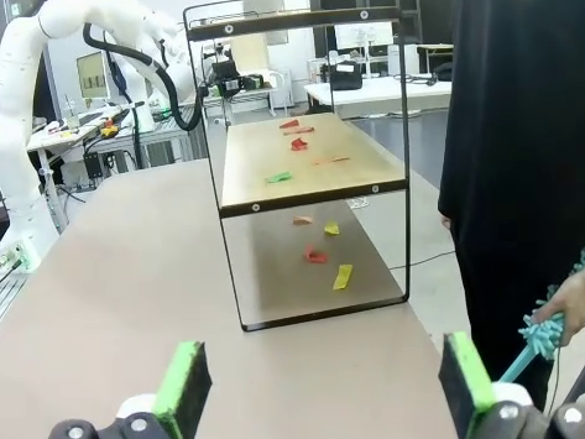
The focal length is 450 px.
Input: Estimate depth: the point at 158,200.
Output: Around 103 centimeters.
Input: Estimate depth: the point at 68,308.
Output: Around 65 centimeters.
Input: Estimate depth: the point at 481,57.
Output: Around 60 centimeters.
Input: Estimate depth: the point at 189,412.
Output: Around 12 centimeters.
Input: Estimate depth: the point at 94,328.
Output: Around 59 centimeters.
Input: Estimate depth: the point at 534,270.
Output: Around 63 centimeters.
